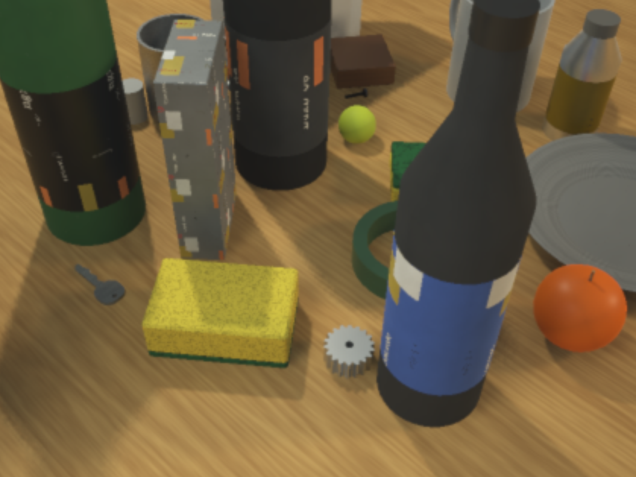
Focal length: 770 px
### Kindly provide the distance between the gear at [348, 351] and the key at [102, 287]. Tell me briefly.
Straight-line distance, the gear at [348, 351] to the key at [102, 287]: 208mm.

### the depth at pixel [368, 287]? Answer in a sentence.
From where the picture was taken, pixel [368, 287] is about 627mm away.

### How far from the camera would you say pixel [381, 164] is? Answer in a sentence.
The estimated depth of pixel [381, 164] from the camera is 741mm.

### How much farther than pixel [313, 398] is the bottle at [585, 78] from the camera? Answer in a sentence.
How much farther the bottle at [585, 78] is than pixel [313, 398] from the camera: 157mm.

### Depth to the key at [102, 287], please. Answer in a sentence.
The camera sees the key at [102, 287] at a depth of 621mm.

